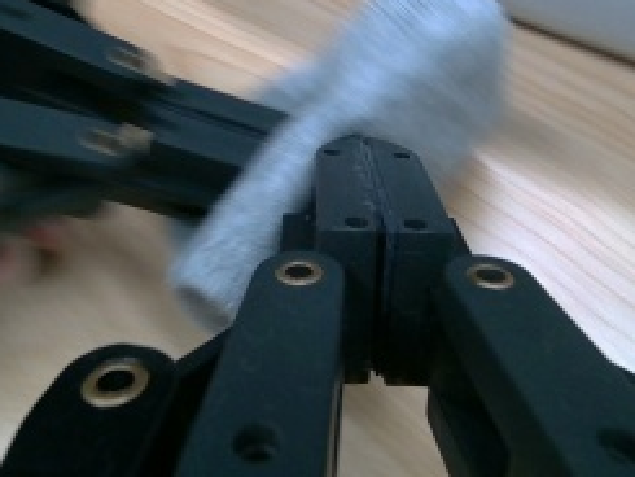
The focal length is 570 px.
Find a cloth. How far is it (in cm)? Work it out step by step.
Location: (415, 50)
Edges: (180, 289), (497, 2)
Apparent span = √((497 − 180)² + (289 − 2)²) = 428 px
Real span ≈ 7.3 cm
Distance = focal length × real span ÷ apparent span = 570 × 7.3 ÷ 428 = 9.7 cm
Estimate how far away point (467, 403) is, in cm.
6.8
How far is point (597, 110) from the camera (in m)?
0.150
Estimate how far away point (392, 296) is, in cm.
7.4
